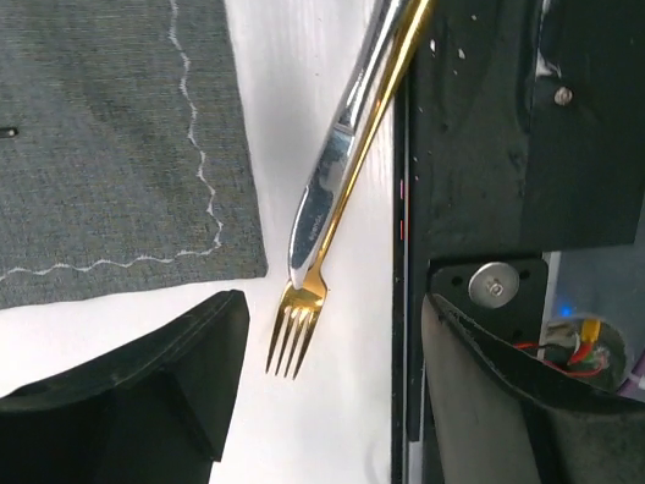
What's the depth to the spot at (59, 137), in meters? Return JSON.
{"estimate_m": 0.233}
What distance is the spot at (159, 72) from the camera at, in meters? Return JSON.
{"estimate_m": 0.224}
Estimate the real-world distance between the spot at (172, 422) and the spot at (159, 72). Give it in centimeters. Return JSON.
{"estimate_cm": 18.1}
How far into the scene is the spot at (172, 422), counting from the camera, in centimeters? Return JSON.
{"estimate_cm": 9.1}
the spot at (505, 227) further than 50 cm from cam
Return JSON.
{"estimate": false}
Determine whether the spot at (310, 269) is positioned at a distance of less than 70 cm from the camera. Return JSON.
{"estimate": true}
